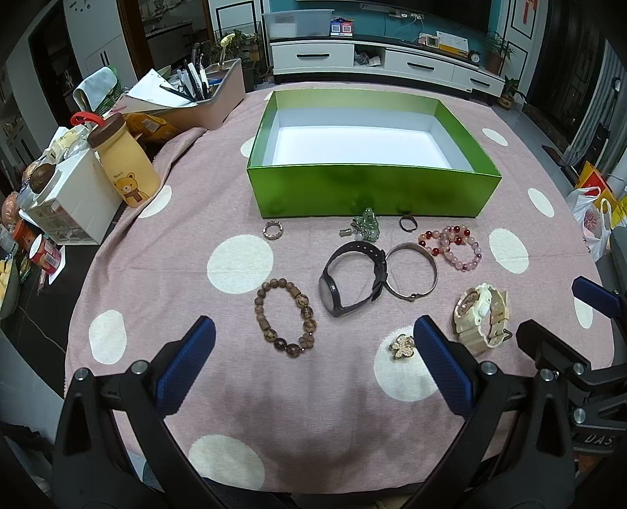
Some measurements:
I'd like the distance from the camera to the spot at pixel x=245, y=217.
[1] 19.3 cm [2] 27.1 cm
[2]
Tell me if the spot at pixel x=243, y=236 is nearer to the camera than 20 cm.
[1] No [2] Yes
[1]
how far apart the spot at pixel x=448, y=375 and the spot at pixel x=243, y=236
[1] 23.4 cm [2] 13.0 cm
[1]
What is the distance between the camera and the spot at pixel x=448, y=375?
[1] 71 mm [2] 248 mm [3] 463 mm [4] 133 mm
[1]
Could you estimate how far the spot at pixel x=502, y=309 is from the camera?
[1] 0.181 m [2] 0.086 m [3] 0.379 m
[1]
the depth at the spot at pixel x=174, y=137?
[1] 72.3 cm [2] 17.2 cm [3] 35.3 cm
[3]
